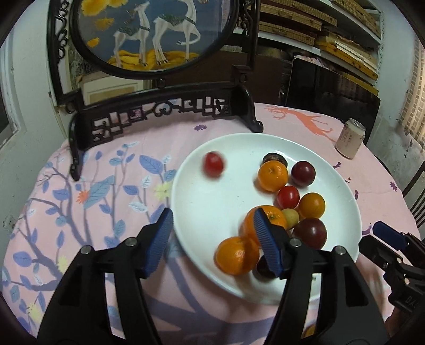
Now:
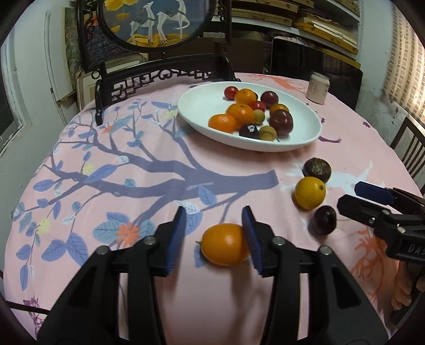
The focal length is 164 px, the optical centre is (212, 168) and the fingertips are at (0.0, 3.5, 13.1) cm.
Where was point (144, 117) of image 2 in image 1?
[127, 191]
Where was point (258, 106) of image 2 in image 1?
[291, 198]
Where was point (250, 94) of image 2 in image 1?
[280, 173]
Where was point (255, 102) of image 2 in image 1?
[287, 188]
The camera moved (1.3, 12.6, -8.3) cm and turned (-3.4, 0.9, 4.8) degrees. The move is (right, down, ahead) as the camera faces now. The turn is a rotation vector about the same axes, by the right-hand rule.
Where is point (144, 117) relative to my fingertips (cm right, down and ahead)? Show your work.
Match in image 1: (127, 191)
Lens distortion: too large to triangulate
Estimated depth ≈ 28.6 cm
Right of the camera ≈ -13.1 cm
Down from the camera ≈ -9.7 cm
Offset = (right, down, depth) - fingertips = (-13.1, -9.7, 28.6) - (0.0, 3.5, 13.1) = (-13.1, -13.2, 15.5) cm
Between the fingers? no
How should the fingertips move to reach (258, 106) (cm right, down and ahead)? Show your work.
Match in image 1: (291, 198)
Lens distortion: too large to triangulate
Estimated depth ≈ 26.6 cm
Right of the camera ≈ 8.2 cm
Down from the camera ≈ -11.0 cm
Offset = (right, down, depth) - fingertips = (8.2, -11.0, 26.6) - (0.0, 3.5, 13.1) = (8.2, -14.5, 13.5) cm
Between the fingers? no
